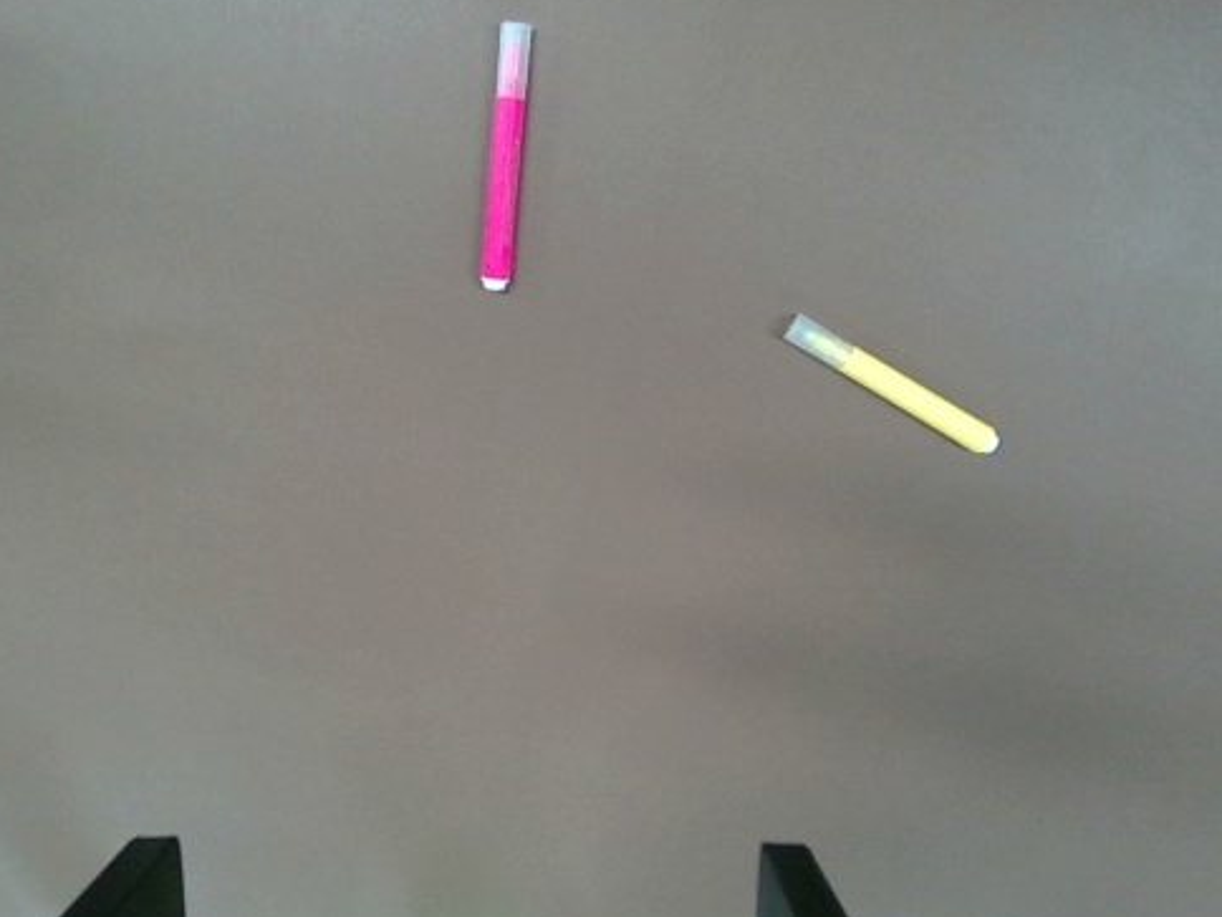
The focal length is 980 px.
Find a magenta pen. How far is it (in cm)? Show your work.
Location: (516, 34)
Edge pixels: (494, 289), (516, 24)
Apparent size = √((516 − 494)² + (289 − 24)²) = 266 px
Real size ≈ 13.1 cm
Depth = focal length × real size ÷ apparent size = 980 × 13.1 ÷ 266 = 48.3 cm
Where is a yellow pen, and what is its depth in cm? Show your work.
Location: (806, 332)
Edge pixels: (792, 326), (996, 447)
Apparent size = √((996 − 792)² + (447 − 326)²) = 237 px
Real size ≈ 13.3 cm
Depth = focal length × real size ÷ apparent size = 980 × 13.3 ÷ 237 = 55.0 cm
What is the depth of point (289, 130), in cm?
52.0
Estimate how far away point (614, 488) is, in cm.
57.1
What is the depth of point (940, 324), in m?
0.524
